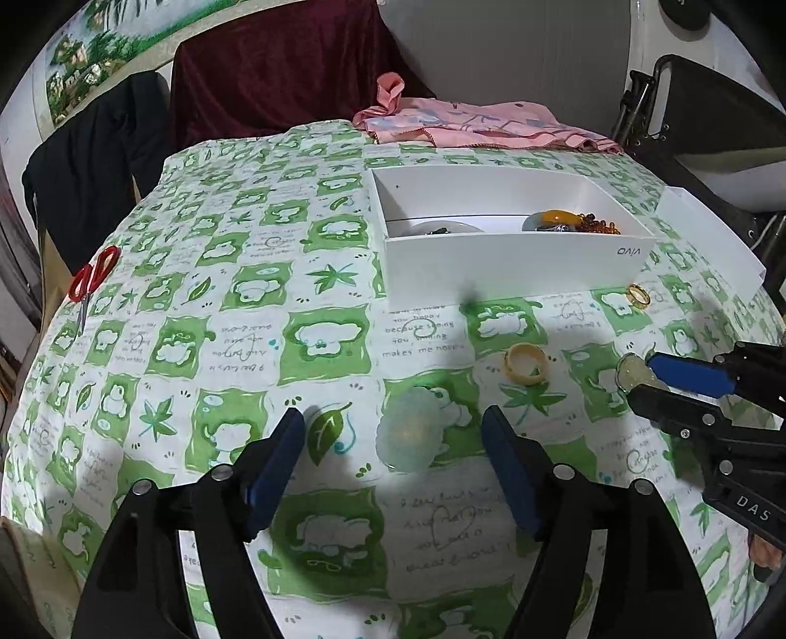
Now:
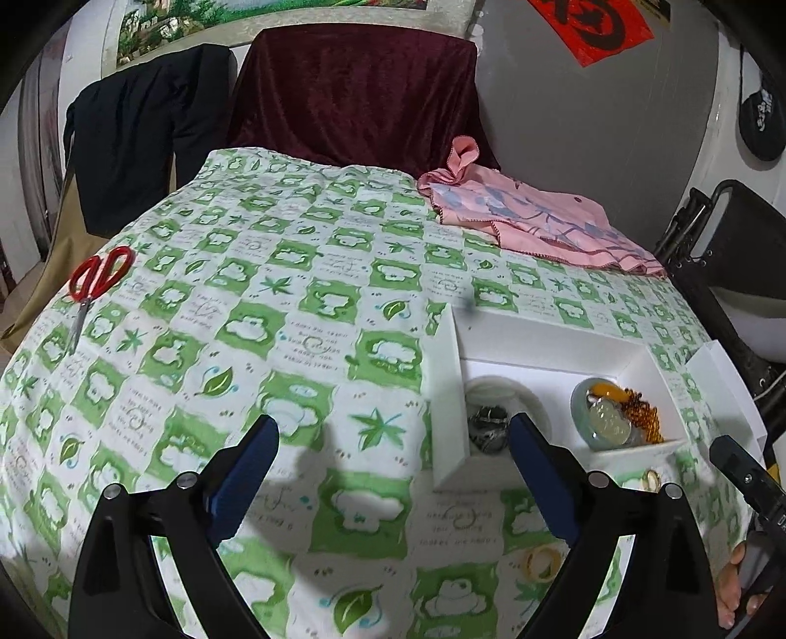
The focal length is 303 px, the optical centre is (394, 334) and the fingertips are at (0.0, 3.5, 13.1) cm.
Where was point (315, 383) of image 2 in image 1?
[277, 263]
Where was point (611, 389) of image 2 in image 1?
[561, 214]
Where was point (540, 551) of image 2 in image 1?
[517, 348]
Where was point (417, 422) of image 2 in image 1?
[367, 266]
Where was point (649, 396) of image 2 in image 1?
[603, 216]
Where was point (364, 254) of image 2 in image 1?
[310, 179]
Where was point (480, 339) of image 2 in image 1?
[411, 194]
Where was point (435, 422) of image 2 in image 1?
[383, 261]
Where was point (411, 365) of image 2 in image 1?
[357, 232]
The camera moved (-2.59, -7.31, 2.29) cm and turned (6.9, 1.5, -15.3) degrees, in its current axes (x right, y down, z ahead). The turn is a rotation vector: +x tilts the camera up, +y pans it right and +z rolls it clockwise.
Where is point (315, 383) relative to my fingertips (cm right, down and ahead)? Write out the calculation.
In image 1: (277, 263)
Lens distortion: too large to triangulate
Estimated depth ≈ 17.1 cm
Right of the camera = (x − centre x) × depth ÷ focal length = (315 − 394) × 17.1 ÷ 303 = -4.5 cm
Down from the camera = (y − centre y) × depth ÷ focal length = (383 − 334) × 17.1 ÷ 303 = 2.8 cm
From the fingertips = (right, down, depth) − fingertips = (-4.5, 2.8, 17.1) − (0.0, 3.5, 13.1) = (-4.5, -0.7, 4.0) cm
Would closing now pinch that exact spot? no
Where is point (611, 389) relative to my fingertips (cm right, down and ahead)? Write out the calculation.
In image 1: (561, 214)
Lens distortion: too large to triangulate
Estimated depth ≈ 18.2 cm
Right of the camera ≈ 16.3 cm
Down from the camera ≈ 4.1 cm
From the fingertips = (right, down, depth) − fingertips = (16.3, 4.1, 18.2) − (0.0, 3.5, 13.1) = (16.3, 0.6, 5.1) cm
Would closing now pinch that exact spot? no
